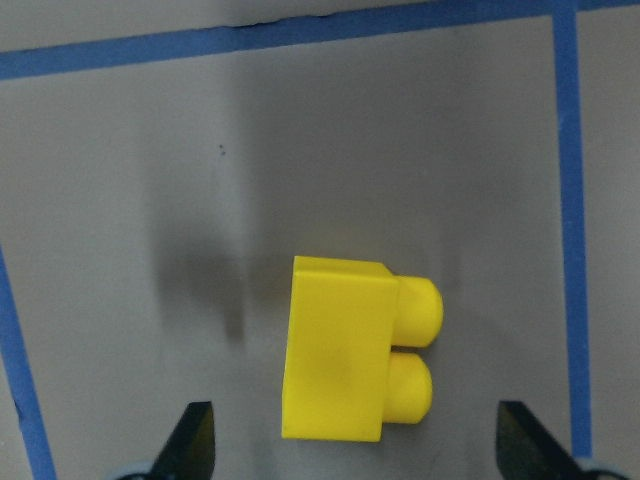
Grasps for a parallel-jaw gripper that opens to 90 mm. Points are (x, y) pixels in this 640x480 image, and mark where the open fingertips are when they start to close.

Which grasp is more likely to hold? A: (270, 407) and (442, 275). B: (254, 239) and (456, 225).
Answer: A

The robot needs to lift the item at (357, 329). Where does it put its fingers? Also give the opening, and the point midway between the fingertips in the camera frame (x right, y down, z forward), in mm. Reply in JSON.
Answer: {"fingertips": [[259, 333], [453, 345]], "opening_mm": 81, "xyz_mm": [14, 40, 191]}

